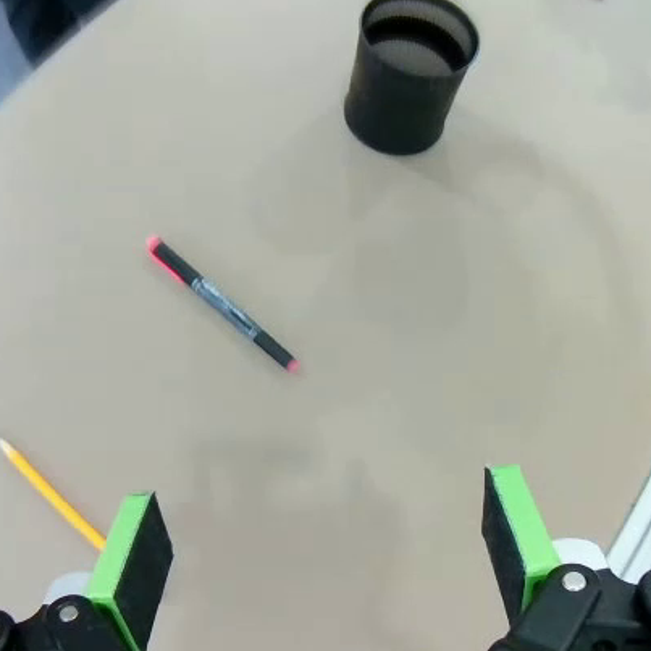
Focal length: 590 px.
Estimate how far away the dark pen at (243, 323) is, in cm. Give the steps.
Real span: about 14.1 cm
Endpoints: (147, 240), (296, 369)
Span in the image = sqrt((296 - 147)^2 + (369 - 240)^2) = 197 px
Distance from the camera = focal length * real span / span in the image = 590 * 14.1 / 197 = 42.2 cm
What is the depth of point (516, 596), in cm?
10.6
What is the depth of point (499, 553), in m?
0.12
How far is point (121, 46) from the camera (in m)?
0.45
